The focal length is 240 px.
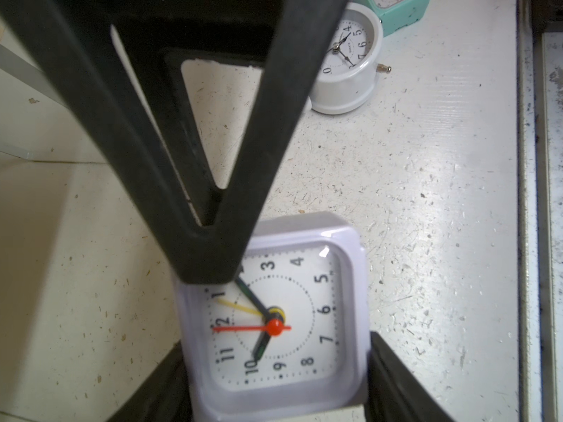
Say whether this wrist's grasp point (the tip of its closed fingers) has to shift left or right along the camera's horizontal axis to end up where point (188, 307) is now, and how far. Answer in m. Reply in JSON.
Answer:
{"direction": "left", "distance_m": 0.029}

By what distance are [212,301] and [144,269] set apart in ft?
0.727

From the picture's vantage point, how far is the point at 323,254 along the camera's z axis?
75mm

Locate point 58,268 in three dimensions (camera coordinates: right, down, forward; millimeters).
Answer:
(-259, 63, 273)

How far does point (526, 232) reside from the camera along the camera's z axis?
0.665 feet

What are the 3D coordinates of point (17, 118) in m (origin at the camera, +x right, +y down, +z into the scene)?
(-0.368, -0.121, 0.326)

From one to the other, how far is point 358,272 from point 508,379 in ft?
0.731

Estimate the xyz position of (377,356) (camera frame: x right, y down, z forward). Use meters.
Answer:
(0.031, 0.044, 0.077)

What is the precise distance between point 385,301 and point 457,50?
0.250 metres

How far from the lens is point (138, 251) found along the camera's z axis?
0.854ft

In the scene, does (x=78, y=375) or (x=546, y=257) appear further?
(x=78, y=375)

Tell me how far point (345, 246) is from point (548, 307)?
0.239 meters

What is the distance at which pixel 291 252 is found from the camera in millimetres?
75

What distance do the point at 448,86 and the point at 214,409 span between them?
0.306m

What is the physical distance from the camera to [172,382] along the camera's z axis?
69mm

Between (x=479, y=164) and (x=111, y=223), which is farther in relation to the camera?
(x=111, y=223)

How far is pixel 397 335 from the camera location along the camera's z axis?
0.673ft

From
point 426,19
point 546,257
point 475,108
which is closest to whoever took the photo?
point 546,257

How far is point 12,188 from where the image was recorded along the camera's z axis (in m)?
0.306

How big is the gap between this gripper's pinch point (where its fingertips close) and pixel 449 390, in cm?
19.0

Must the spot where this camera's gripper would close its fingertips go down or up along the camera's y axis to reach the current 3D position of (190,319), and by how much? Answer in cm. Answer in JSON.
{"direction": "up", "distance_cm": 1.9}

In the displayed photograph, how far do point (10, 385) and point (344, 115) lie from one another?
1.493 ft

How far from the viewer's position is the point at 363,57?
214 mm

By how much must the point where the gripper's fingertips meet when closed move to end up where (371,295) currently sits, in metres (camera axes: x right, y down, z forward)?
(0.082, 0.022, 0.119)

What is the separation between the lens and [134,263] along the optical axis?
0.848ft

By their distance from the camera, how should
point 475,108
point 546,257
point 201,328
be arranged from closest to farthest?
point 201,328 → point 546,257 → point 475,108
